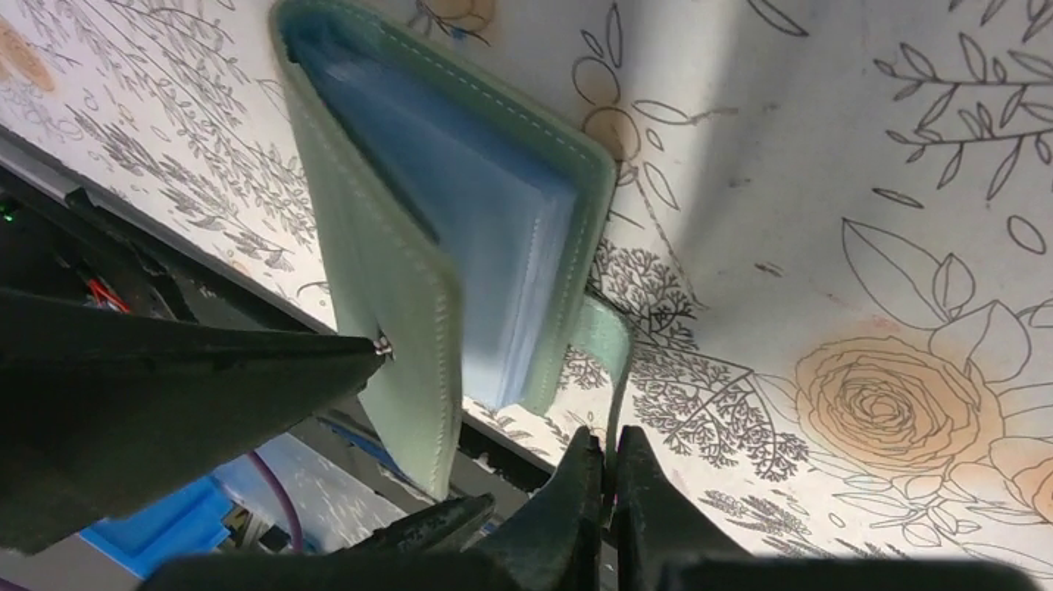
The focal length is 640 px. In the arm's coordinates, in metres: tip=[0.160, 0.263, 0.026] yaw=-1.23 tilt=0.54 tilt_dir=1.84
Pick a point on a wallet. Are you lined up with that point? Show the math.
Wallet: pixel (459, 183)
Going straight down, the gripper lands at: (658, 374)
Offset right in the image ≈ -0.040 m
Offset up in the image ≈ 0.050 m
Image right, in the arm's axes = (cos(yaw), sin(yaw)) = (cos(-1.23), sin(-1.23)) = (0.334, -0.942)
Image up, in the arm's axes = (-sin(yaw), cos(yaw)) = (0.942, 0.334)
Move = offset right × image right + offset up × image up = -0.040 × (0.334, -0.942) + 0.050 × (0.942, 0.334) = (0.034, 0.054) m
New position = tip + move = (0.160, 0.263) + (0.034, 0.054) = (0.194, 0.317) m
Distance to move = √(0.034² + 0.054²) = 0.064 m
Lined up (within 0.02 m)? 0.064 ≥ 0.02, so no
